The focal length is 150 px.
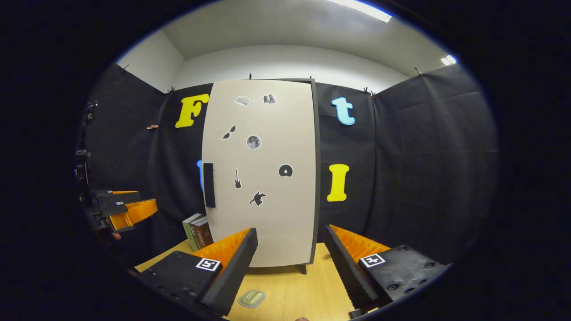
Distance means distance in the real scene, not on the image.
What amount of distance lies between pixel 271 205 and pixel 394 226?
1.343 ft

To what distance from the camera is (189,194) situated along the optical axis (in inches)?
15.53

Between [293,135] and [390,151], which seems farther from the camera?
[390,151]

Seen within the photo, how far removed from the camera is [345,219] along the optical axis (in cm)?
43.7

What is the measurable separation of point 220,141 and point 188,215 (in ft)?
1.38

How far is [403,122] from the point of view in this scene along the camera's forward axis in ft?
1.03

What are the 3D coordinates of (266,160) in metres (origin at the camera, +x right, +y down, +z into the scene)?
(-0.024, -0.004, 0.179)

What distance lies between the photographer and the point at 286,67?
0.51 meters

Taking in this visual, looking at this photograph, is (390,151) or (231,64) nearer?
(390,151)

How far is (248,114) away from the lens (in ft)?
0.57

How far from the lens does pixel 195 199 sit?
0.40m

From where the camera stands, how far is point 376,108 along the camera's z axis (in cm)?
44.6

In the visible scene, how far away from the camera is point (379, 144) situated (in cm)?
42.9

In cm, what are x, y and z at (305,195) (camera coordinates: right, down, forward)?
(2.6, 4.9, 18.7)

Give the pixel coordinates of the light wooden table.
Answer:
[303, 289]

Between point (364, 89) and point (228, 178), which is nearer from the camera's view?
point (228, 178)

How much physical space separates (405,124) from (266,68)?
0.61m

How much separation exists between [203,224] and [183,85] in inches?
32.06
